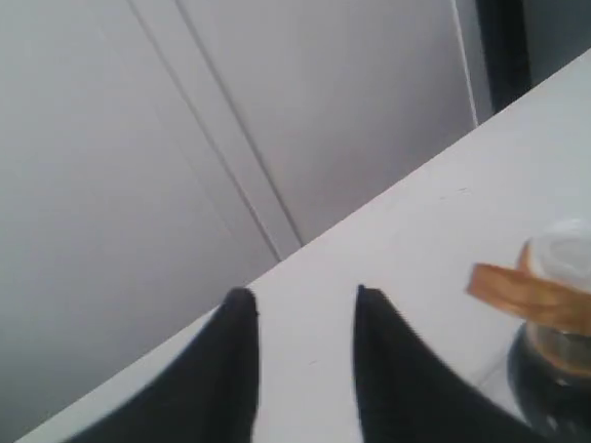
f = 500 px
Operator: Which is the far one, the point at (x=436, y=191) or the spout at (x=532, y=295)?
Robot: point at (x=436, y=191)
Operator: Give me the range from the camera to the point at (x=212, y=285). Measure in meters. Digits only.
Robot: 1.132
Operator: Which of the point at (x=203, y=75) and the point at (x=304, y=125) is at the greater distance from the camera?
Robot: point at (x=304, y=125)
Operator: Find the depth of the point at (x=272, y=291). Measure in meters. Digits only.
Robot: 0.557
Operator: From where this photo was taken, how far away is the point at (x=555, y=426), in meters? Digits only.
Robot: 0.225
Operator: Measure the straight-line distance from the spout at (x=532, y=295) to the point at (x=539, y=7). Measure in meters. Digits only.
Robot: 1.100
